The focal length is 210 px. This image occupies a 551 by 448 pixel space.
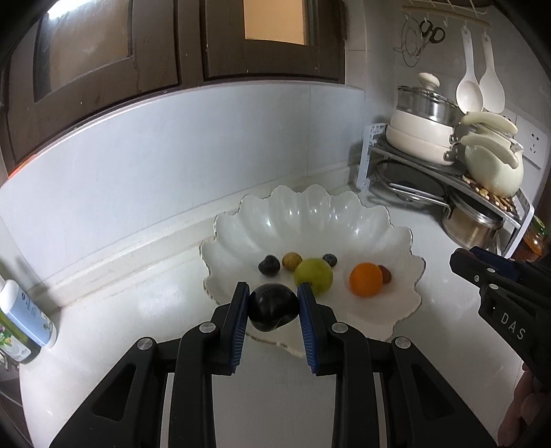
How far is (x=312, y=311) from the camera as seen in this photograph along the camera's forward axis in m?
0.086

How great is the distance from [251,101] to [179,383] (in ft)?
1.141

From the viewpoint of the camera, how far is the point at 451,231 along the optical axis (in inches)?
13.26

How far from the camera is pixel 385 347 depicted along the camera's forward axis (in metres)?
0.065

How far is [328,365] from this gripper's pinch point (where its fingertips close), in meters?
0.073

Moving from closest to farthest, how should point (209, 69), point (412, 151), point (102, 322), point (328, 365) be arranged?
point (328, 365) < point (102, 322) < point (209, 69) < point (412, 151)

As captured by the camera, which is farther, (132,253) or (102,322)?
(132,253)

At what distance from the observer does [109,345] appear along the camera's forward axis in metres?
0.198

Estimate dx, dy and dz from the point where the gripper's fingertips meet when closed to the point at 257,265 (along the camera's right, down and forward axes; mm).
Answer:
(-23, 12, 174)

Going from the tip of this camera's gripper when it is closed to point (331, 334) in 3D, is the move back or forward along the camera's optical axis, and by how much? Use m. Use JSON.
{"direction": "back", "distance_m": 0.060}

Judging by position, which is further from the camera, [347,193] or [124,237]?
[347,193]

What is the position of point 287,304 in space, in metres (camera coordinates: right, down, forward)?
(0.007, 0.037, 0.105)

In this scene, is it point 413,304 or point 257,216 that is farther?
point 257,216

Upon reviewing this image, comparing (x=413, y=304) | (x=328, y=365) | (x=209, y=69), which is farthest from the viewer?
(x=209, y=69)

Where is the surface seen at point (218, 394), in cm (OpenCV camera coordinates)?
(-5.8, 17.2, 17.3)

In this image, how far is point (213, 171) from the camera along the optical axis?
0.320 m

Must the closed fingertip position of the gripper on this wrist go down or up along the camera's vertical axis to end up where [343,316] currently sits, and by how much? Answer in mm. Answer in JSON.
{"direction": "down", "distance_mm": 67}

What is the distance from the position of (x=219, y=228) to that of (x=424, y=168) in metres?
0.384

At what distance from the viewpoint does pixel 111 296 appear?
264mm

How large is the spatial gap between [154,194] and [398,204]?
1.679 feet

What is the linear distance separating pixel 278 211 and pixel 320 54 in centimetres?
38.8

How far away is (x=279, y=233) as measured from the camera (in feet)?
1.127

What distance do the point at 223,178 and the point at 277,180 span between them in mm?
113

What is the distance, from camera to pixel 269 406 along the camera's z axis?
16.3 centimetres

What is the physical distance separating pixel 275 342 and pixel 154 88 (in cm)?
38.6

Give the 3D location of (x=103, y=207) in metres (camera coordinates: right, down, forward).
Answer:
(-0.252, -0.038, 0.238)

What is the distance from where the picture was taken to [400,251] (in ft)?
0.856
